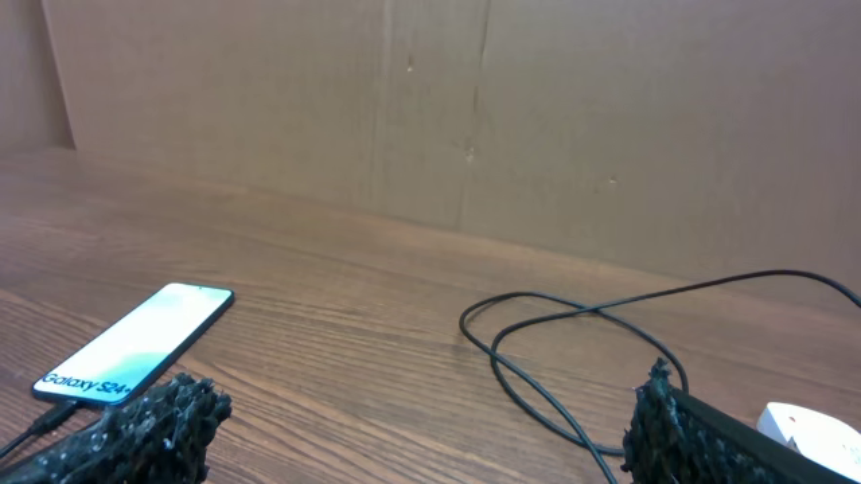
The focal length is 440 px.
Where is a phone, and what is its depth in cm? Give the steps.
Position in the image: (109, 371)
Opposite edges: (72, 398), (219, 289)
Apparent size = √((219 - 72)² + (398 - 289)²) = 183 px
Physical size ≈ 15.3 cm
Distance = focal length · physical size / apparent size = 440 · 15.3 / 183 = 36.8 cm
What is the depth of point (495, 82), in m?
0.575
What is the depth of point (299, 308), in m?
0.448
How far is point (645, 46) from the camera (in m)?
0.506
